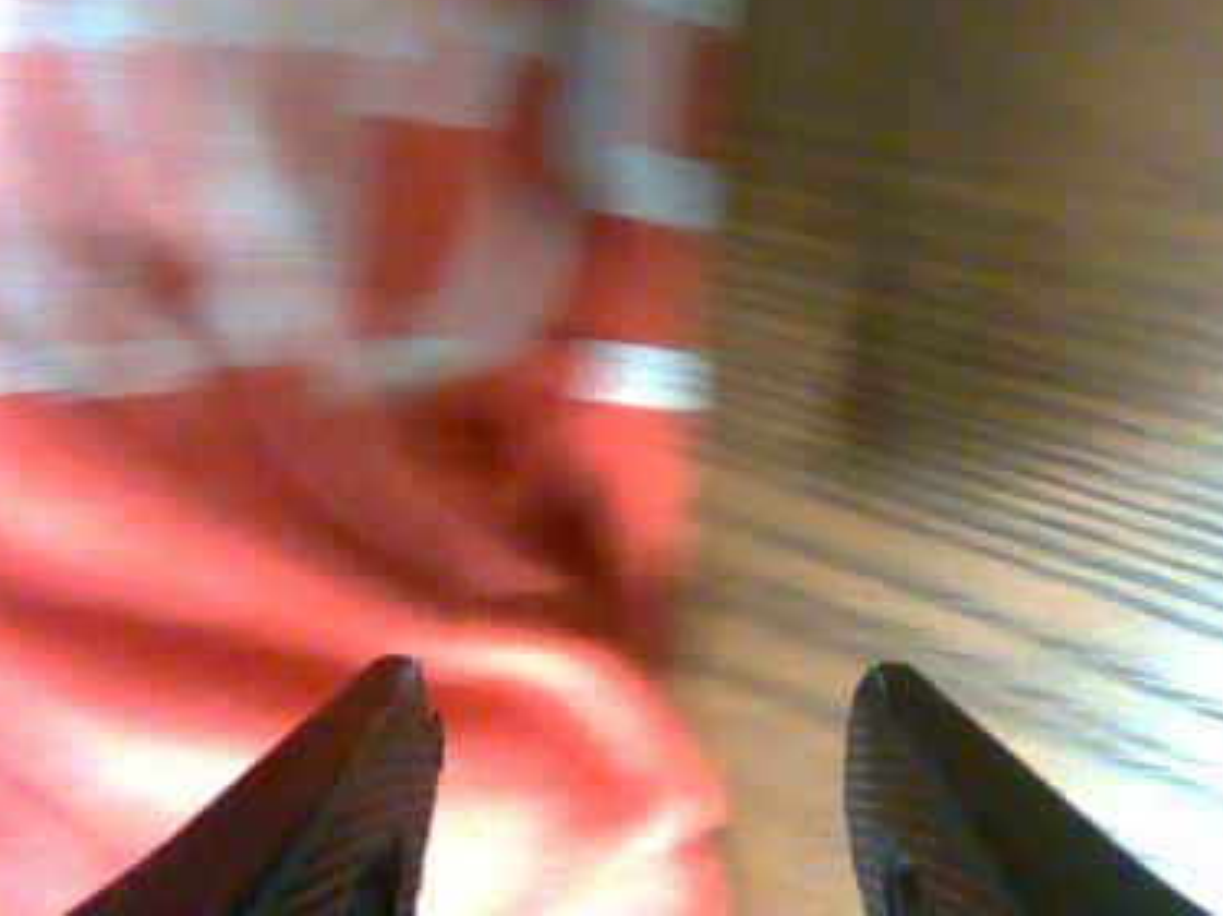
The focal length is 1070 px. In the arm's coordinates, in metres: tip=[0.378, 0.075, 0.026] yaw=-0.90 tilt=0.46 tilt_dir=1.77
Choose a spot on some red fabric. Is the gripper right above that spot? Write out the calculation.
Red fabric: at (158, 240)
Going straight down, the gripper lands at: (752, 564)
Gap right in the picture ≈ -0.082 m
Gap up in the picture ≈ 0.034 m
Picture right, in the arm's axes = (cos(yaw), sin(yaw)) = (cos(-0.90), sin(-0.90)) = (0.622, -0.783)
Picture up, in the arm's axes = (-sin(yaw), cos(yaw)) = (0.783, 0.622)
Move = gap right × picture right + gap up × picture up = -0.082 × (0.622, -0.783) + 0.034 × (0.783, 0.622) = (-0.024, 0.085) m
Goal = tip + move = (0.378, 0.075) + (-0.024, 0.085) = (0.354, 0.160) m
Distance to move = √((-0.024)² + 0.085²) = 0.088 m
Lined up (within 0.02 m)? 0.088 ≥ 0.02, so no
